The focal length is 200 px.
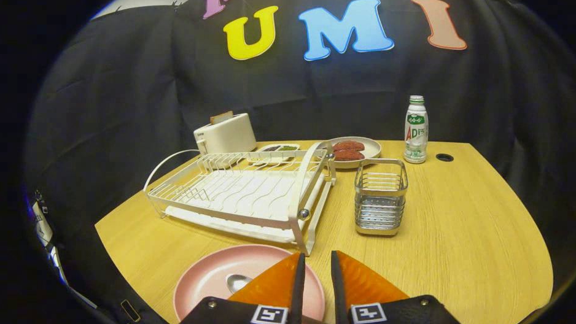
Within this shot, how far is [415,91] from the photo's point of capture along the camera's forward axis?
54.5 centimetres

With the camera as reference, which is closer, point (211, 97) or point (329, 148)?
point (329, 148)

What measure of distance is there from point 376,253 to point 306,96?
2.244ft

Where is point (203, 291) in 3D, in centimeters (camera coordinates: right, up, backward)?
(-12.2, -19.0, -19.5)

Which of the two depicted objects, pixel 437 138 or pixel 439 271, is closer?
pixel 439 271

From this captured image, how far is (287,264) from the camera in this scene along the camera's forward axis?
117 mm

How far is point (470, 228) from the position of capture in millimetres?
193

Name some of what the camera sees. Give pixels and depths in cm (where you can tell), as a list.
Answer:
- small dish (278,148)
- white bottle (416,130): 41.0 cm
- wire basket (381,196)
- pink plate (207,289): 19.8 cm
- wooden table (459,240): 18.2 cm
- metal spoon (237,282)

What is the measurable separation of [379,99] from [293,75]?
34.9 centimetres

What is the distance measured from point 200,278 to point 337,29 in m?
0.868

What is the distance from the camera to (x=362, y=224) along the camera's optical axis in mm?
257

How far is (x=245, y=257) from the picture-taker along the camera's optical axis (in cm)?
24.9

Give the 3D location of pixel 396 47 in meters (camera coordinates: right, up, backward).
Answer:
(0.343, 0.460, -0.502)

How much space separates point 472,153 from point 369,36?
56.7 centimetres

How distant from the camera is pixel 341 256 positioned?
123 mm

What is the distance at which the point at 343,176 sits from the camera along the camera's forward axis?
0.464 metres

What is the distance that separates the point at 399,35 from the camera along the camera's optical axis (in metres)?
0.473

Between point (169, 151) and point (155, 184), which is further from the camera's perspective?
point (169, 151)
